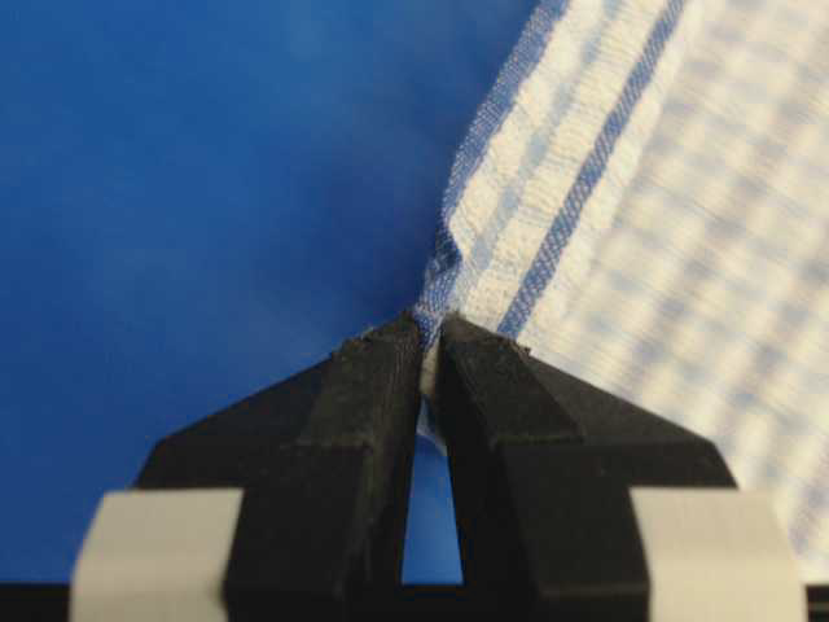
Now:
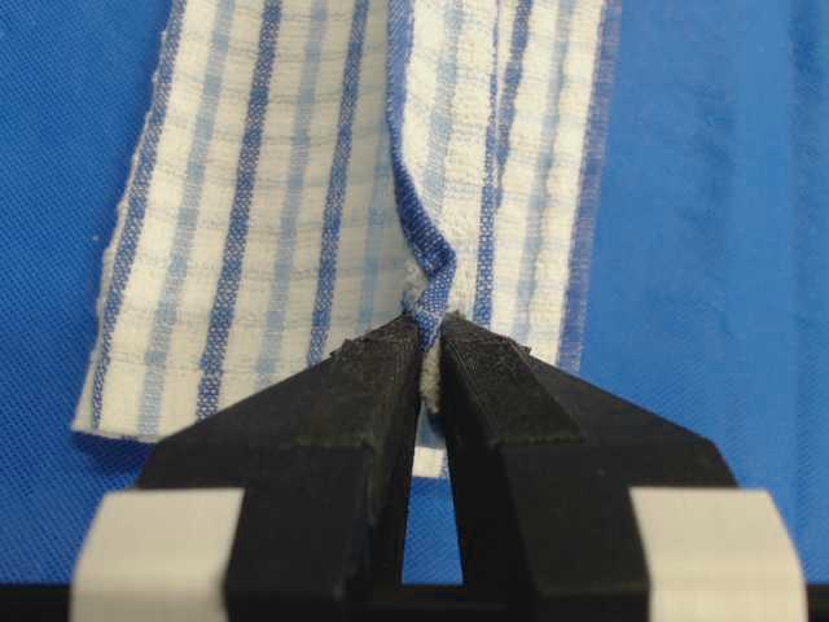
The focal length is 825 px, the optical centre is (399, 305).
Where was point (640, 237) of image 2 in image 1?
out of view
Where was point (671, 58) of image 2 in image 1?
out of view
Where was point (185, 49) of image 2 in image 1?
out of view
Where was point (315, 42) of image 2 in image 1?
out of view
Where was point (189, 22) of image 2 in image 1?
out of view
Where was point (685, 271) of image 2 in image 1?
out of view
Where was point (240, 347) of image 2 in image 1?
out of view
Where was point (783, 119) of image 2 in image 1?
out of view
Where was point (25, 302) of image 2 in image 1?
hidden
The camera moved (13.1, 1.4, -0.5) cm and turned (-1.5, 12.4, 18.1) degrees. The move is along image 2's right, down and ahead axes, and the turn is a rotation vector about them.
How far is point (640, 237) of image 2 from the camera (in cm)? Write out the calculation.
Match in image 1: out of view, so can't triangulate
Depth by eye ~ 24.0 cm
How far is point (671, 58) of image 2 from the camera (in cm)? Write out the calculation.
Match in image 1: out of view, so can't triangulate
Depth by eye ~ 25.5 cm
